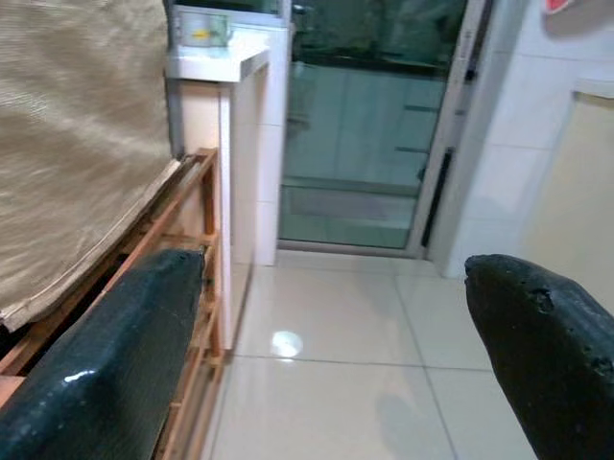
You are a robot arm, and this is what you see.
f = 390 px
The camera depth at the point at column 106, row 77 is 35.6 centimeters.
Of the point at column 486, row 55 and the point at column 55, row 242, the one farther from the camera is the point at column 486, row 55.
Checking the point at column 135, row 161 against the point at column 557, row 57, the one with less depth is the point at column 135, row 161.
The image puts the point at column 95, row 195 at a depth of 35.4 centimeters.
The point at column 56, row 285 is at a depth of 31.7 centimeters.
